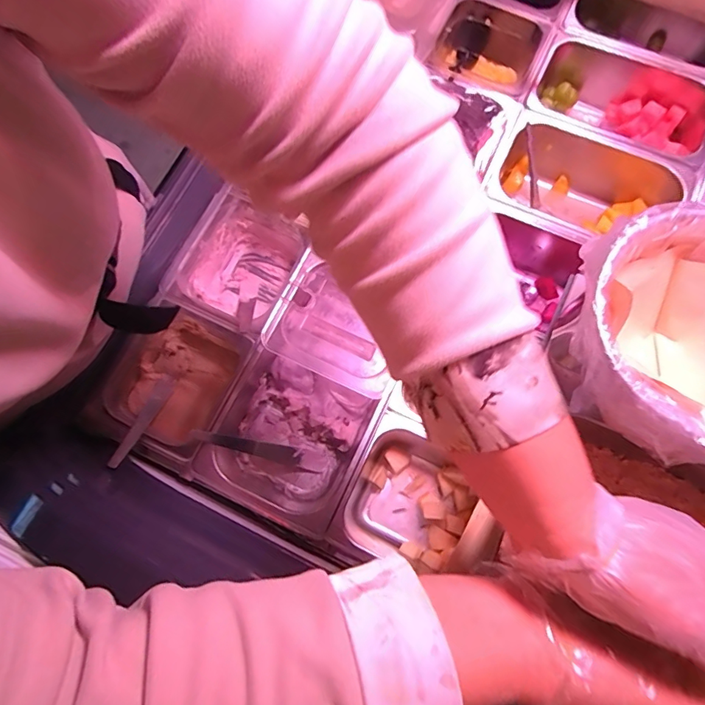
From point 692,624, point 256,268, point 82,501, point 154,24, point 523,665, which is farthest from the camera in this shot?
point 256,268

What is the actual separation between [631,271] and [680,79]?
0.60 meters

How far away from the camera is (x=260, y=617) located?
0.755 feet

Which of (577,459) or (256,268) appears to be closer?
(577,459)

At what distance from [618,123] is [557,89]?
114 millimetres

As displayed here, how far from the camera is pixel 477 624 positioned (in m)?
0.24

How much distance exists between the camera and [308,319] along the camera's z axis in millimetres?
586

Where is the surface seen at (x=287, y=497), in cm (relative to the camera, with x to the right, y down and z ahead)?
(-8.6, 19.3, 60.0)

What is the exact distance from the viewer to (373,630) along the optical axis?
0.23 metres

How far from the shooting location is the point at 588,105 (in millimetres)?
764

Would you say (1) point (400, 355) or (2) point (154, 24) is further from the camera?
(1) point (400, 355)

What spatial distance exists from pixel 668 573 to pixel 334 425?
424 mm

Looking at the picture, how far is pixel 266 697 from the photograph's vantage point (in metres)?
0.21

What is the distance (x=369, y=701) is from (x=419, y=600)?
0.167ft

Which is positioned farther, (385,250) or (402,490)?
(402,490)

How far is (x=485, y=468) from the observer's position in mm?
238

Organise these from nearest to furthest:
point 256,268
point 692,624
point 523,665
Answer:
point 692,624
point 523,665
point 256,268

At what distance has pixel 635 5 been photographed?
79.2 centimetres

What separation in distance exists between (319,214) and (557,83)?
2.347 feet

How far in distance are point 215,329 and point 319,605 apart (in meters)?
0.42

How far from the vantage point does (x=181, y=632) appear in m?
0.22

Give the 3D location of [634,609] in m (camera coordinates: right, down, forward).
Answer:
(0.129, 0.117, 0.206)

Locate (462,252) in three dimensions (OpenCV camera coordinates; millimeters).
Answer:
(54, -49, 220)
